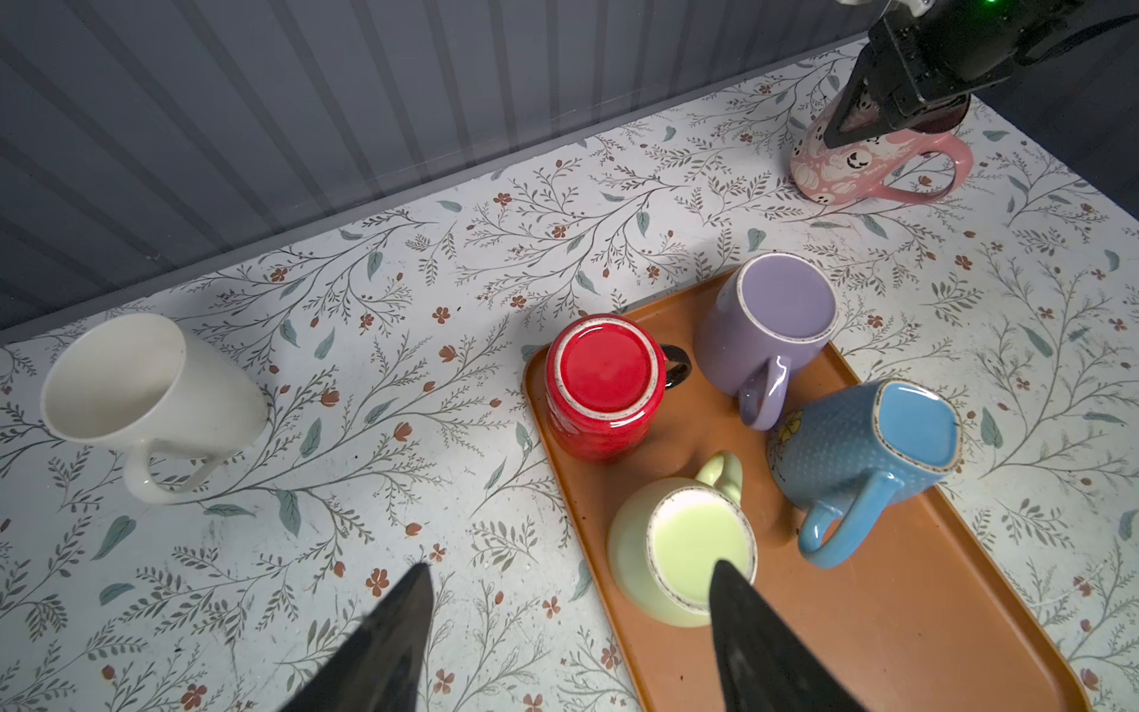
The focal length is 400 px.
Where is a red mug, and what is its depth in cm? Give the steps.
Pixel: (607, 374)
Opposite edges: (550, 348), (651, 419)
Size in the image = sqrt((651 - 550)^2 + (419 - 348)^2) = 123 px
Physical size: about 8.0 cm
Depth = focal length * physical size / size in the image = 400 * 8.0 / 123 = 26.0 cm
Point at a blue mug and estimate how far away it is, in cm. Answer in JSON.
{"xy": [868, 446], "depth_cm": 23.4}
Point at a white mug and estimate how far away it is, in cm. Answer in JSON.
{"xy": [144, 391], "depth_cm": 29.9}
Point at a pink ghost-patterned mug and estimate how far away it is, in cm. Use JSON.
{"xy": [836, 176], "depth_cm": 39.7}
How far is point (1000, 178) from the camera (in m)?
0.453
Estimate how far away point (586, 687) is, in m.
0.270
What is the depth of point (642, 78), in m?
0.498
